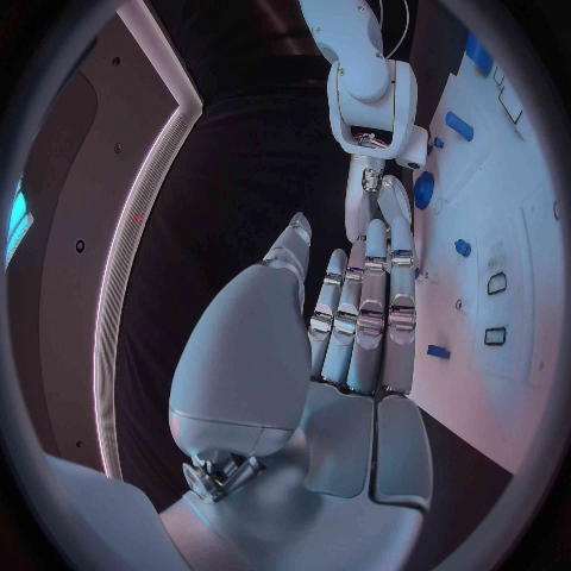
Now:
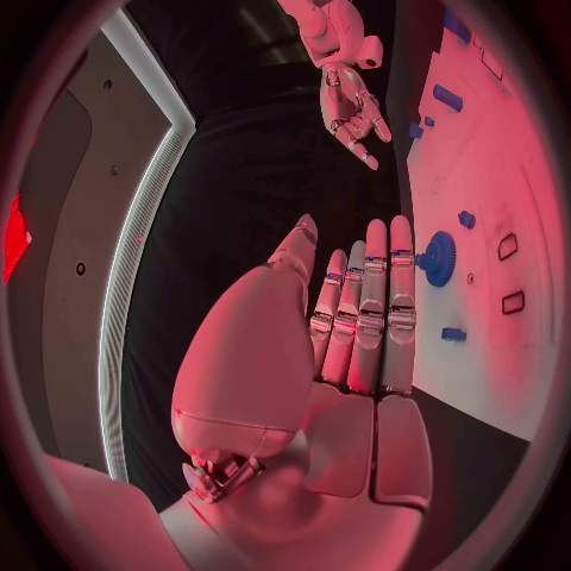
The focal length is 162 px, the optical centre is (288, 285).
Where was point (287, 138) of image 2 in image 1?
[294, 130]
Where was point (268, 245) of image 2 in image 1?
[267, 237]
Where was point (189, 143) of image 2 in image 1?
[195, 125]
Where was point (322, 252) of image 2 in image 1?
[321, 250]
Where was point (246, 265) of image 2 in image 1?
[244, 257]
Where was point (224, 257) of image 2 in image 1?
[224, 244]
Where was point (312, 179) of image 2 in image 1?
[316, 175]
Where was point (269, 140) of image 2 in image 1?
[276, 131]
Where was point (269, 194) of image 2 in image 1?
[272, 185]
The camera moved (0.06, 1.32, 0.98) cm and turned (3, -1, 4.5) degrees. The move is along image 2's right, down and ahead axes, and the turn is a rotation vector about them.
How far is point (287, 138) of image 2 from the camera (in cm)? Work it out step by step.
Same point in image 1: (294, 130)
Lens distortion: too large to triangulate
Depth by eye ≈ 78.6 cm
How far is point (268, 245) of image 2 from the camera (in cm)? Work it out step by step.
Same point in image 1: (267, 237)
Lens distortion: too large to triangulate
Depth by eye ≈ 67.8 cm
